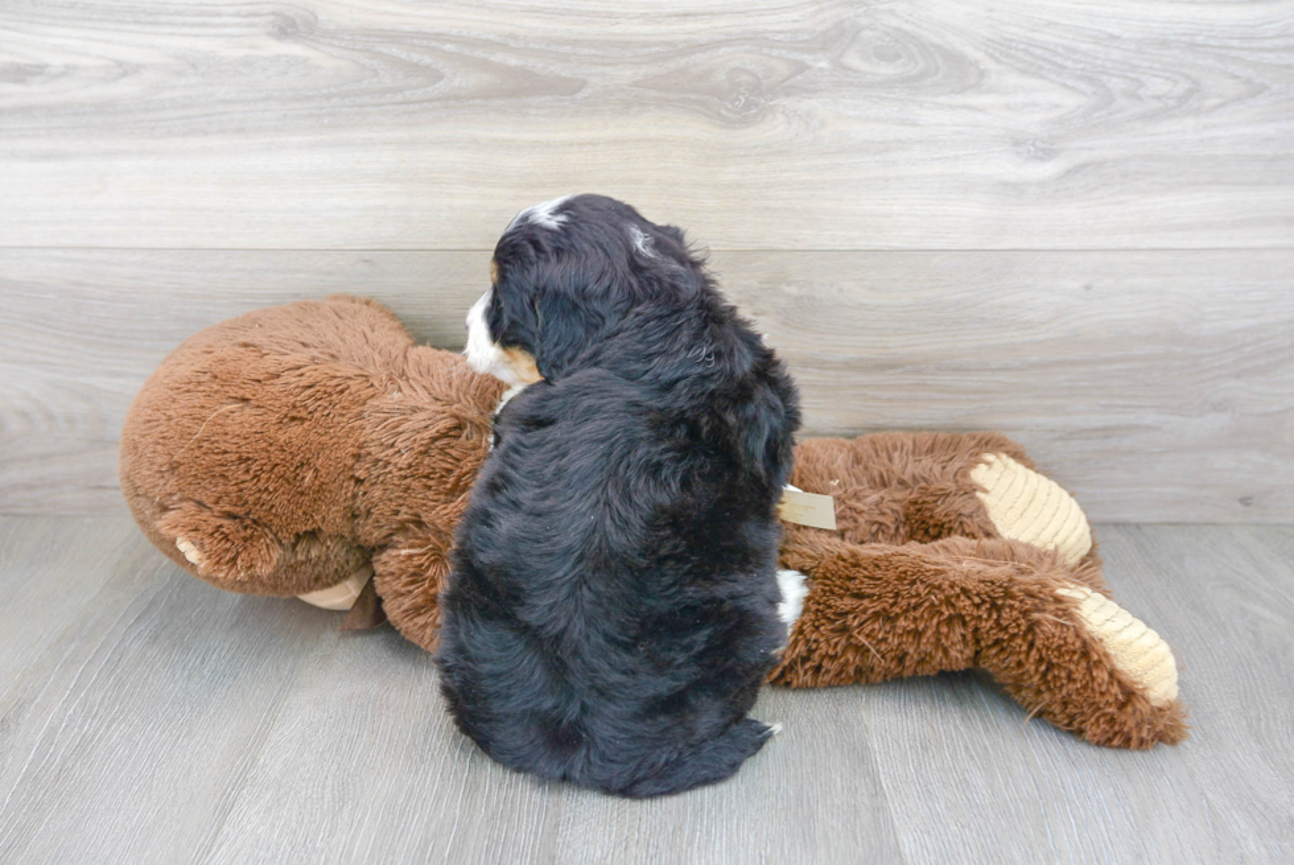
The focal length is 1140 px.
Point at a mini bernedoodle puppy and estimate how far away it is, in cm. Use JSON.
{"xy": [617, 513], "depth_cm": 49.2}
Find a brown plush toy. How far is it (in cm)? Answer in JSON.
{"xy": [413, 440], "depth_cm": 59.2}
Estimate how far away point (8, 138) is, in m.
0.67
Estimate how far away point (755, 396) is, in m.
0.51
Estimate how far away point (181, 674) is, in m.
0.62
